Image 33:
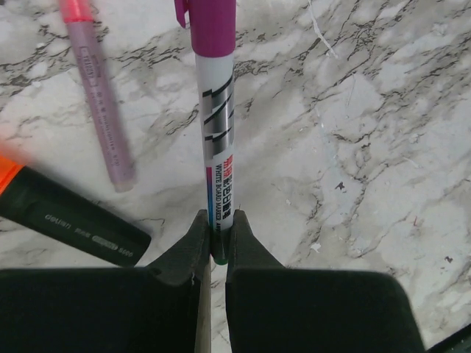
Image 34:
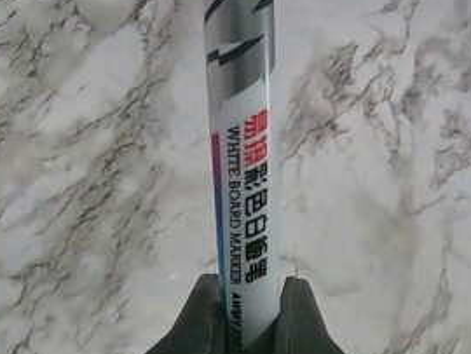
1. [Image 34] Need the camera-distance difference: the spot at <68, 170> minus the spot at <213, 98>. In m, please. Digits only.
0.203
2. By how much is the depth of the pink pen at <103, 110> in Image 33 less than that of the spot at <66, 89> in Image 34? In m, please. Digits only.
0.180
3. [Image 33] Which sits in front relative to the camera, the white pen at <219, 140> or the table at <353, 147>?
white pen
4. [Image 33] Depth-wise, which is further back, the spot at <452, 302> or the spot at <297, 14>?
spot at <452, 302>
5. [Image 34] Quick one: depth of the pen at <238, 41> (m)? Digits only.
0.094
